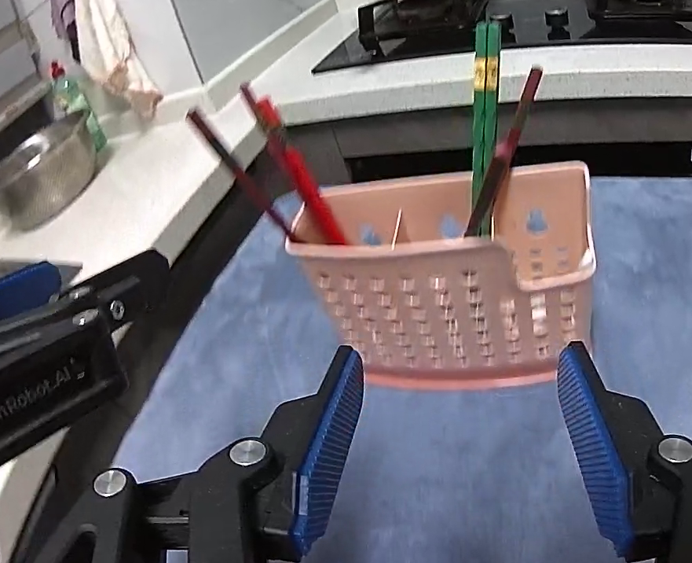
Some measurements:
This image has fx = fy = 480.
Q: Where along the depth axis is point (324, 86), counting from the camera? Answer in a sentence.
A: From the lens, point (324, 86) is about 75.4 centimetres away.
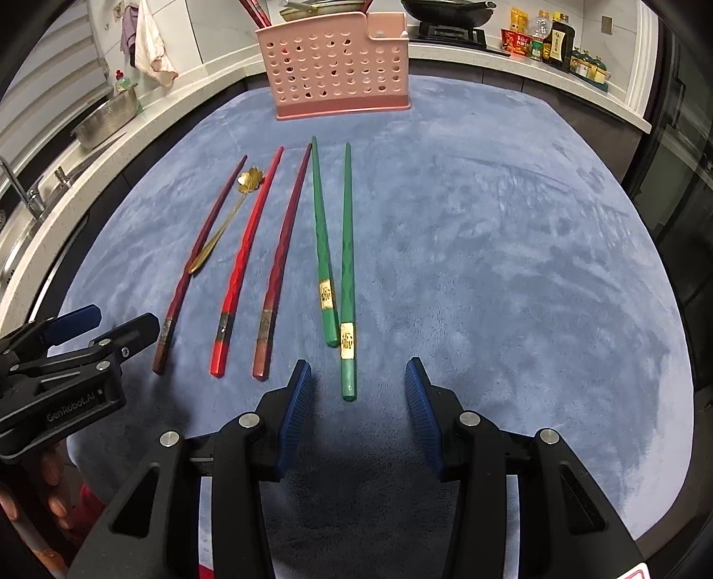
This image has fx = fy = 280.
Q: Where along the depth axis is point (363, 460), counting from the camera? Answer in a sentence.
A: From the lens, point (363, 460) is about 11.4 centimetres away.
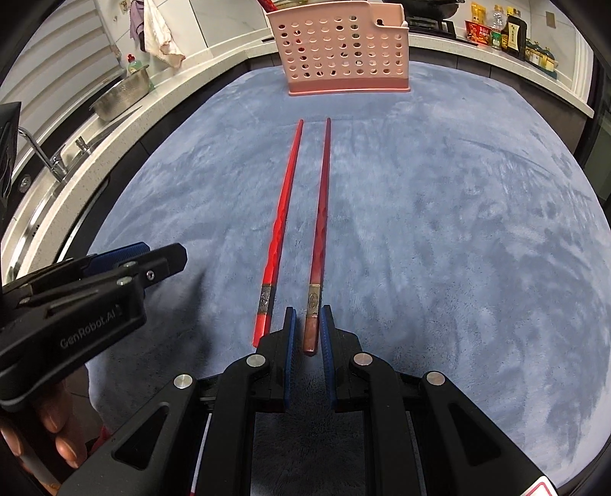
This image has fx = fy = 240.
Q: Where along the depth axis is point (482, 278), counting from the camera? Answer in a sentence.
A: From the lens, point (482, 278) is about 12.1 centimetres away.
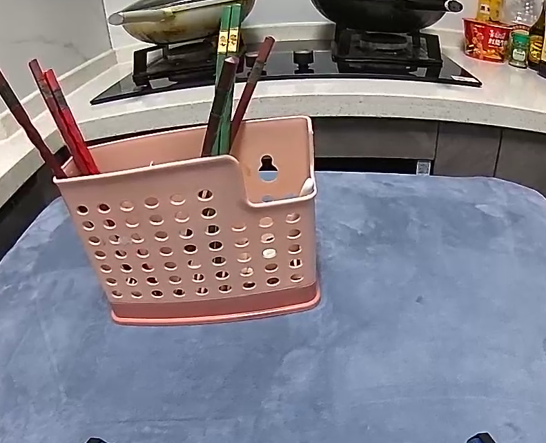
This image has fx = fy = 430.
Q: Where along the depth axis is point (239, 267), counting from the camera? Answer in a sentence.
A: From the lens, point (239, 267) is about 32.3 centimetres away.
